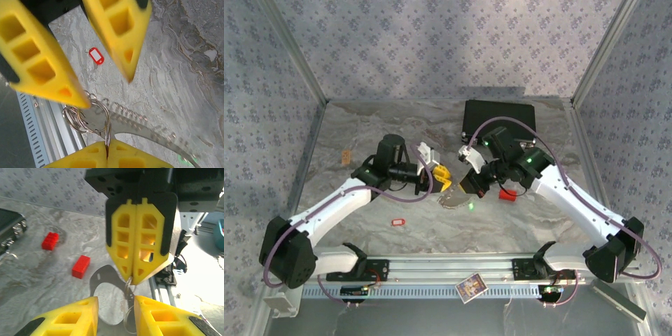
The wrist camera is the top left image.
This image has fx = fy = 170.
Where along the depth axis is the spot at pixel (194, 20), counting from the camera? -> It's 328 mm away.
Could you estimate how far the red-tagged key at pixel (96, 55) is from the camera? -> The red-tagged key at pixel (96, 55) sits about 387 mm away.
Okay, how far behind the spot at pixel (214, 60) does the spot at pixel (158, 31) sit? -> The spot at pixel (158, 31) sits 51 mm further back.
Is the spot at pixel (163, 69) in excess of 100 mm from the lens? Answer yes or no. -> yes
